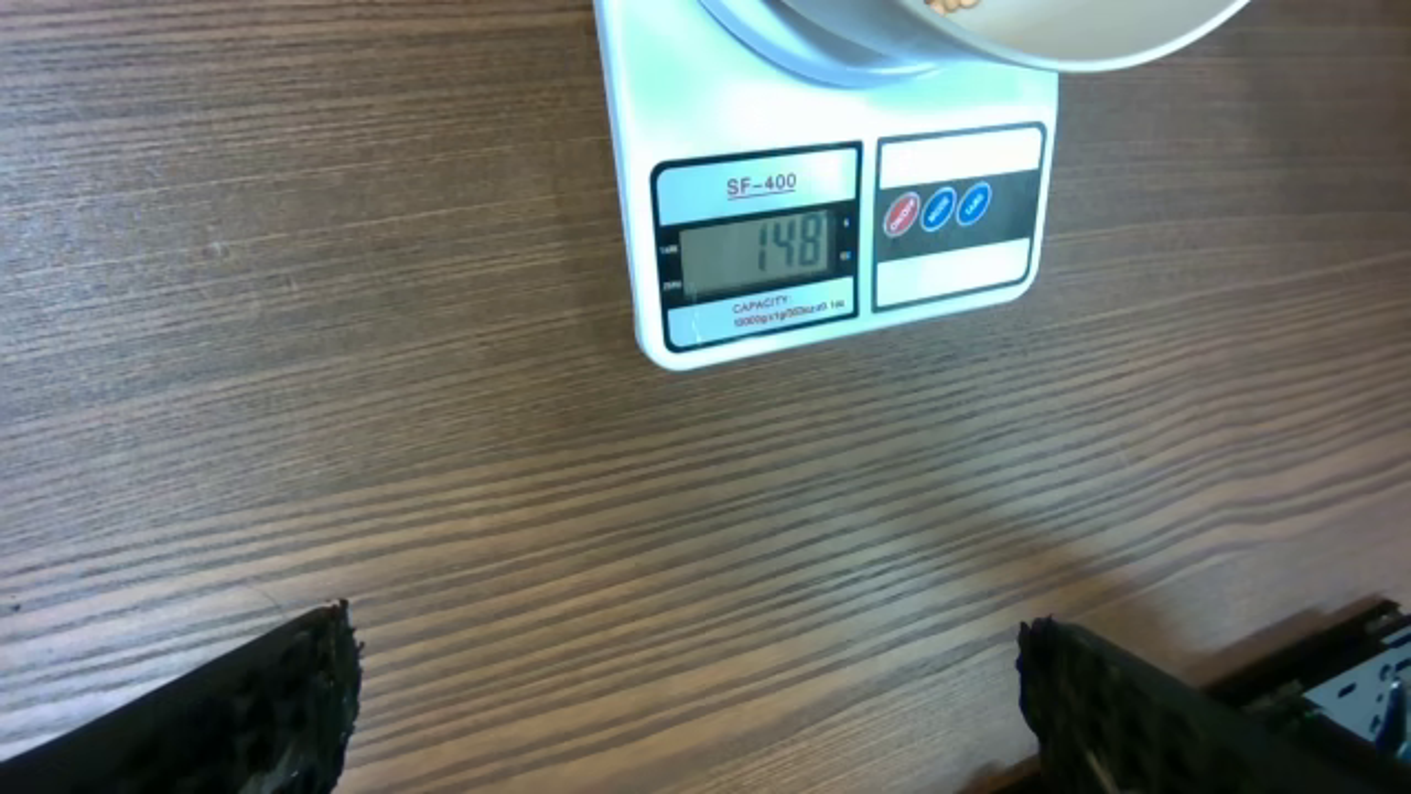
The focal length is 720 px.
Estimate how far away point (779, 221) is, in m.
0.213
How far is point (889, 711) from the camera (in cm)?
30.9
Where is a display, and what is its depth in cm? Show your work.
Position in the image: (741, 254)
Edges: (752, 222), (762, 285)
Size in the image = √((762 - 752)² + (285 - 222)²) = 64 px
Physical size ≈ 1.9 cm
Distance = focal length · physical size / size in the image = 720 · 1.9 / 64 = 21.4 cm
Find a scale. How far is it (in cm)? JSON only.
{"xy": [834, 166], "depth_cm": 21.3}
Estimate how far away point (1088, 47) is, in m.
0.149
